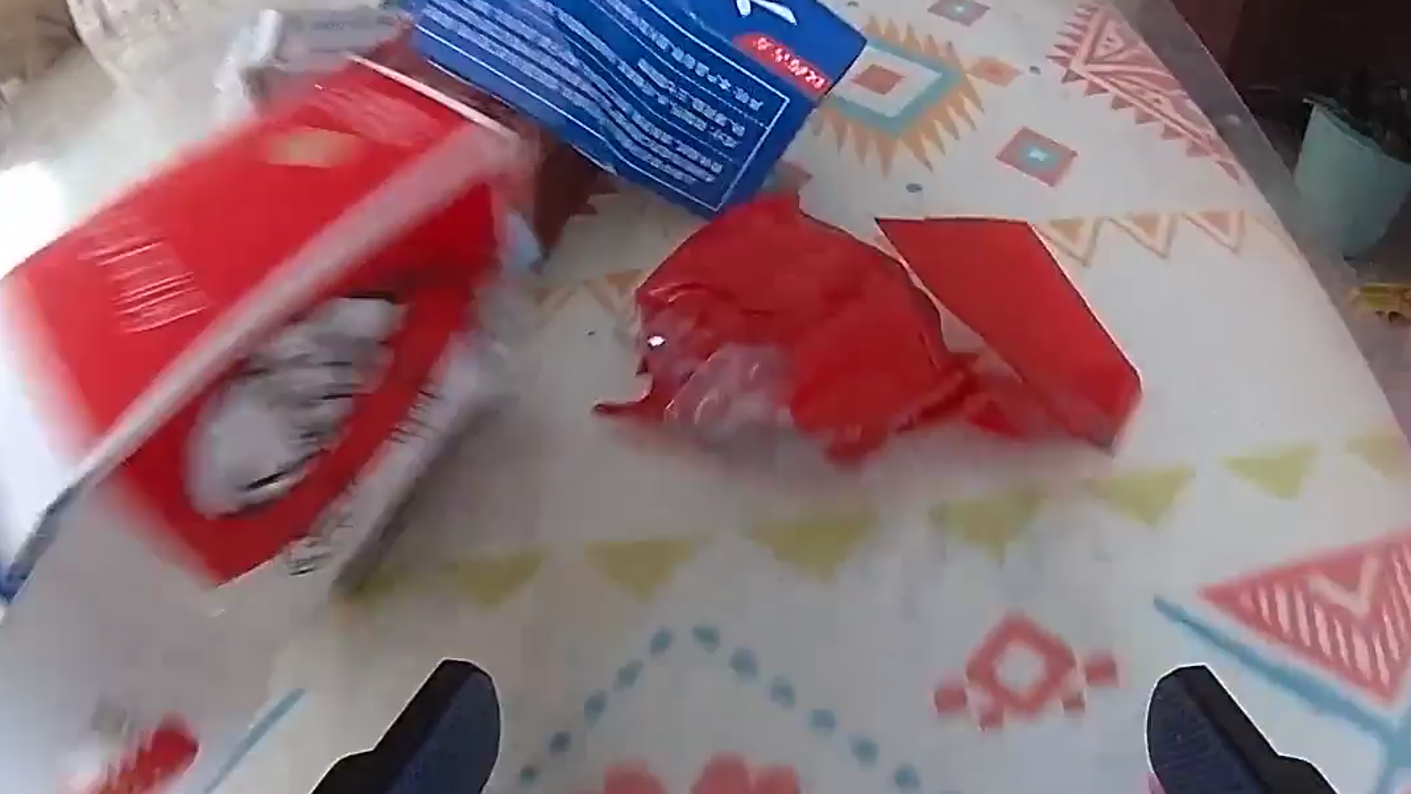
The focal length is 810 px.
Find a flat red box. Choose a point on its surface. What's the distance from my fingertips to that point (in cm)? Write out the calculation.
Where the fingertips would meet: pixel (829, 660), depth ≈ 12.9 cm
Flat red box: pixel (1023, 321), depth ≈ 14.4 cm
Ahead = object depth − fingertip depth = 14.4 − 12.9 = 1.5 cm
Right of the fingertips ≈ 3.6 cm
Down from the fingertips ≈ -5.8 cm
Total distance = √(ahead² + right² + down²) = √(1.5² + 3.6² + (-5.8)²) = 7.0 cm
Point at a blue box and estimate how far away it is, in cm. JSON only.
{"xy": [628, 30], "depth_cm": 15.2}
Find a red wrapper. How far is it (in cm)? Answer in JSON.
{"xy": [799, 340], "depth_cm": 13.8}
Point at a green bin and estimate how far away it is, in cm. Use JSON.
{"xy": [1360, 162], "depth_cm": 102.0}
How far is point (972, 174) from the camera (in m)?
0.192
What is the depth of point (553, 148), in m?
0.181
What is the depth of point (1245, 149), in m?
0.199
